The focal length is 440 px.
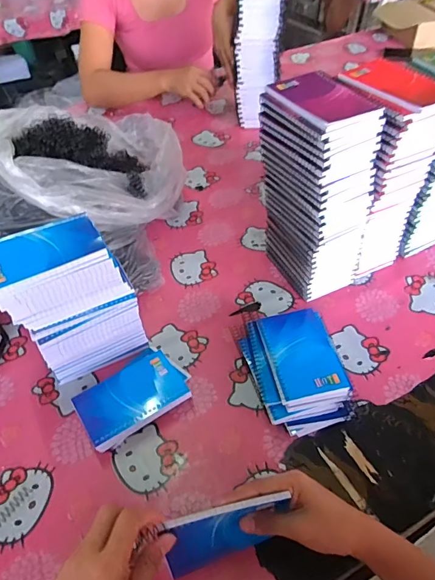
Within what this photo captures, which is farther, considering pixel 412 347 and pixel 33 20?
pixel 33 20

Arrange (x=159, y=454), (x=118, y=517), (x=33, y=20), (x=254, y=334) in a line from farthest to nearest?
(x=33, y=20), (x=254, y=334), (x=159, y=454), (x=118, y=517)

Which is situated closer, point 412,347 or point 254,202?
point 412,347

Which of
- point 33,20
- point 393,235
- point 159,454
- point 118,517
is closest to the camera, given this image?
point 118,517

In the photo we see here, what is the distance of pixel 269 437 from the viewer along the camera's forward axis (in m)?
0.543

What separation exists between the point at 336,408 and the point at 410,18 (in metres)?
1.479

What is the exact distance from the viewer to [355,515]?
411 mm

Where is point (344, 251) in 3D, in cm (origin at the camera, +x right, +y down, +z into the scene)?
(18.9, -5.7, 64.5)

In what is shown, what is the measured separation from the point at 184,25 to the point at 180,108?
255mm

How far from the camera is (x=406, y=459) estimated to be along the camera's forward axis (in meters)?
0.515

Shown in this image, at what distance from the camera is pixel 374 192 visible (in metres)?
0.594

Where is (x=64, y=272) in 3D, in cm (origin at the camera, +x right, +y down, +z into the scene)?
(-17.3, -1.8, 50.1)

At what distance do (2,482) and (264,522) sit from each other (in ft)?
1.057

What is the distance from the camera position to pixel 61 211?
23.91 inches

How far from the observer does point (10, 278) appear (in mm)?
482

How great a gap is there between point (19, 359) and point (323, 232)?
478 mm

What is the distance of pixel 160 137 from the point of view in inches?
31.38

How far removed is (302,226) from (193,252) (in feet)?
0.786

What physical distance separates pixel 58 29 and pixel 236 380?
6.523 ft

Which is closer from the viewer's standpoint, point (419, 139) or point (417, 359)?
point (419, 139)

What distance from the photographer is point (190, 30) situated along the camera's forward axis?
1273 mm

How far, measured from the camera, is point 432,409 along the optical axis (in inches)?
22.01

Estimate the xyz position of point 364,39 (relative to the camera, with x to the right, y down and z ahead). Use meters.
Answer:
(0.505, -0.854, 1.522)
